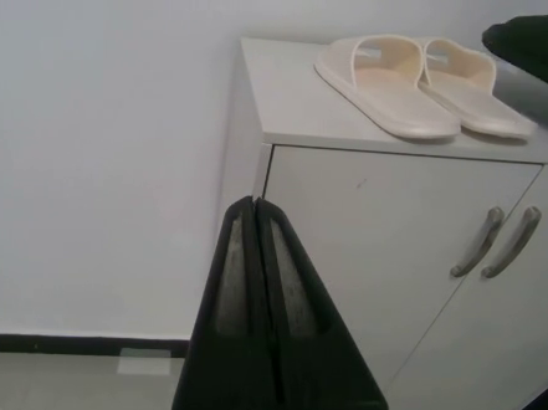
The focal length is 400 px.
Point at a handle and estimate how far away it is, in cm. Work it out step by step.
Location: (533, 215)
Edges: (489, 277), (538, 210)
Size in the image = √((538 - 489)² + (277 - 210)²) = 83 px
True size ≈ 9.4 cm
Distance from the camera = focal length · true size / size in the image = 400 · 9.4 / 83 = 45.3 cm
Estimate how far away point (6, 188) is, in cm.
71.8
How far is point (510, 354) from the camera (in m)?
0.60
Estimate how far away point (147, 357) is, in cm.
103.5
